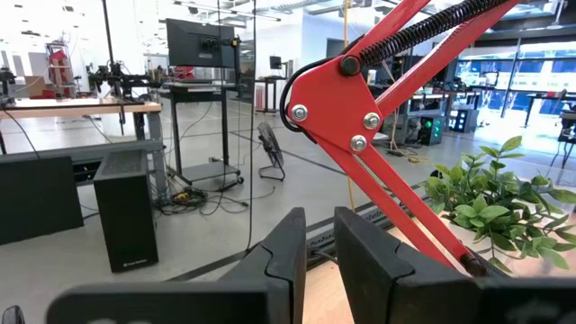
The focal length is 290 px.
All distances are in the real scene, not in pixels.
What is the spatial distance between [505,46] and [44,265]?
580.3 centimetres

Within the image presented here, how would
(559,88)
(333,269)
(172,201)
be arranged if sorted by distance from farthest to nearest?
(559,88)
(172,201)
(333,269)

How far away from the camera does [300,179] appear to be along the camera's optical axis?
3.091 m

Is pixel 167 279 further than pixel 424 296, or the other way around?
pixel 167 279

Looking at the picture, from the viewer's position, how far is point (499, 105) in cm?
439.1

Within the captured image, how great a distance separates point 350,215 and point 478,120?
5.381m

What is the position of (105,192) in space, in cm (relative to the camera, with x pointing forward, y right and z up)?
(144.7, -92.4, -13.5)

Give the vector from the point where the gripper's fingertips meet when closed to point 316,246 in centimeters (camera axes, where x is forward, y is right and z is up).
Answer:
(27.3, 2.4, -8.7)

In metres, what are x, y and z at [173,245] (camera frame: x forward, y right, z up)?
(1.867, -0.754, -0.516)

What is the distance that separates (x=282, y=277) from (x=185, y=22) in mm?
2705

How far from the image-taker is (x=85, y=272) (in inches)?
61.96

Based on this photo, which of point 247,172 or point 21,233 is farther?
point 247,172

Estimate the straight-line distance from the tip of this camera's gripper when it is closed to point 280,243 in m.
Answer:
0.037

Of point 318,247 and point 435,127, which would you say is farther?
point 435,127

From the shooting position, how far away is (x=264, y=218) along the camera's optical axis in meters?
2.255

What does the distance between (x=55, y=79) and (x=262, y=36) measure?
318.4cm

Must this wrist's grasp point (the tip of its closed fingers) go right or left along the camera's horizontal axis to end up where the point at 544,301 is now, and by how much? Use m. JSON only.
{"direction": "right", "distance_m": 0.020}

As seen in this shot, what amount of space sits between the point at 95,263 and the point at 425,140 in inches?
168.64

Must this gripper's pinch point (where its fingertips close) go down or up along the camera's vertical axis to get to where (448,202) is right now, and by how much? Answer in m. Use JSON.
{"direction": "down", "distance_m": 0.029}

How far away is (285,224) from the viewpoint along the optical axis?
0.089 meters

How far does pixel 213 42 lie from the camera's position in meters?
2.506

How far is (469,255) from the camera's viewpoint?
18.8 centimetres

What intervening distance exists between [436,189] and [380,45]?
29.9 cm

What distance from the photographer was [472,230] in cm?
34.0

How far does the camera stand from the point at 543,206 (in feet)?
1.110

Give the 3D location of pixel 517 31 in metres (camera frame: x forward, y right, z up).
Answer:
(4.165, 3.288, 1.937)

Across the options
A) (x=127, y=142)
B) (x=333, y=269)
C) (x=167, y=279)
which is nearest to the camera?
(x=333, y=269)
